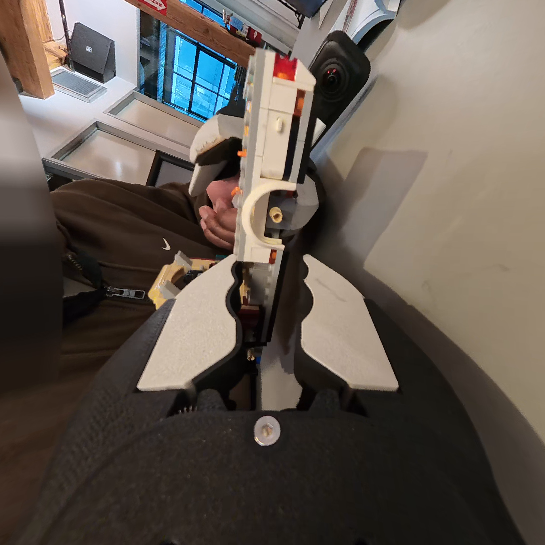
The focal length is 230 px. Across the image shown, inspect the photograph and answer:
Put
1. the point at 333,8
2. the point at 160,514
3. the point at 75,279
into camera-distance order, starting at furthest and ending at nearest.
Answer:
the point at 333,8
the point at 75,279
the point at 160,514

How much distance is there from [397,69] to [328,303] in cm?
18.5

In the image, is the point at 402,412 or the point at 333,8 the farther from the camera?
the point at 333,8

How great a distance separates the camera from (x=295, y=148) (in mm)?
94

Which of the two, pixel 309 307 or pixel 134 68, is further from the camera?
pixel 134 68

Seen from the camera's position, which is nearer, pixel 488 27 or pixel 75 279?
pixel 488 27

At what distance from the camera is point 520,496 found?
64 mm

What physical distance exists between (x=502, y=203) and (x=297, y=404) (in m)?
0.167

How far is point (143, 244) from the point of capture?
0.315m

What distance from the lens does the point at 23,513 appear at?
16.6cm

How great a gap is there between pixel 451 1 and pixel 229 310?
0.215 m

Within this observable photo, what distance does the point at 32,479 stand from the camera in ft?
0.574

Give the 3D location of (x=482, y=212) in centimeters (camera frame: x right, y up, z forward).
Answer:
(8.3, 2.4, 9.0)

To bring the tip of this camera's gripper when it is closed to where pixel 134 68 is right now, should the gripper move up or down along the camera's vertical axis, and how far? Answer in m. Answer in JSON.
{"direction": "up", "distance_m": 3.029}

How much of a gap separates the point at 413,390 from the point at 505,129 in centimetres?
10.7

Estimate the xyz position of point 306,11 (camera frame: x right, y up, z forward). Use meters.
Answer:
(0.066, 0.498, 0.436)

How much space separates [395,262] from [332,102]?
0.526ft

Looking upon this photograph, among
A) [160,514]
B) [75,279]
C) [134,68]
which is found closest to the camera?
[160,514]

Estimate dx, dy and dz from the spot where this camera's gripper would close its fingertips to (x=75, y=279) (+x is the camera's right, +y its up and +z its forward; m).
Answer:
(-0.225, -0.017, 0.117)

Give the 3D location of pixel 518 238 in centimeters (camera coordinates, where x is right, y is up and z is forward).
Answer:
(8.4, 1.2, 7.8)

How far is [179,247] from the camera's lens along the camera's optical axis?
33.2 centimetres

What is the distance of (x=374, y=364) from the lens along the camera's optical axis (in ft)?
0.223

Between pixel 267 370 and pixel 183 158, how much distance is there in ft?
11.096

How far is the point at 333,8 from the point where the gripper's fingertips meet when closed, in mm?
443

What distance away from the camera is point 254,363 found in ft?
0.907

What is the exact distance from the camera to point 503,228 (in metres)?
0.083

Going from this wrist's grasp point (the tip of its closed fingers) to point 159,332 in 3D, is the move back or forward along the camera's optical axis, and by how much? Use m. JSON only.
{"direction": "back", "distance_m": 0.066}
